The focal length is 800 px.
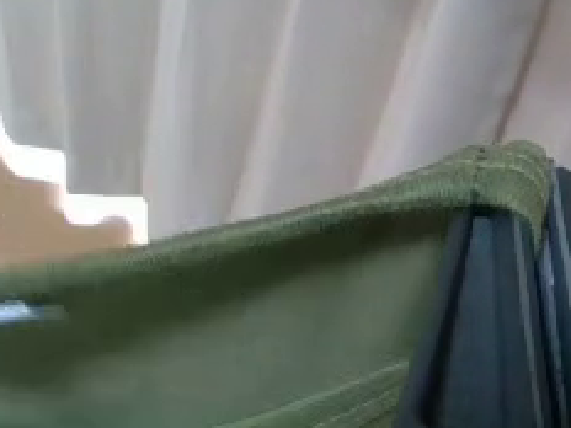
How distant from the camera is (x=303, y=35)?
0.92 m

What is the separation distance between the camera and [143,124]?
1.20m

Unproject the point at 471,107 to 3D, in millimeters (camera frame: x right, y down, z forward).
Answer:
(195, -113, 821)

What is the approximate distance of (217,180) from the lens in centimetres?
119.8

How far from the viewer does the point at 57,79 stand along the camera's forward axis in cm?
127.0

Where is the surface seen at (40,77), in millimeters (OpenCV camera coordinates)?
(-347, -201, 1288)

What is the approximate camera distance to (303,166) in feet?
3.40

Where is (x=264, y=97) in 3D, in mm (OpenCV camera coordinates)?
(-20, -143, 1015)

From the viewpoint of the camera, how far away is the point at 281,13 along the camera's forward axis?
92.6cm

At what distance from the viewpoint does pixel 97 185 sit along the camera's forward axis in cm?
135.8

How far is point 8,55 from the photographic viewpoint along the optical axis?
130.7 cm

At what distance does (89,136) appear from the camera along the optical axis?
51.25 inches
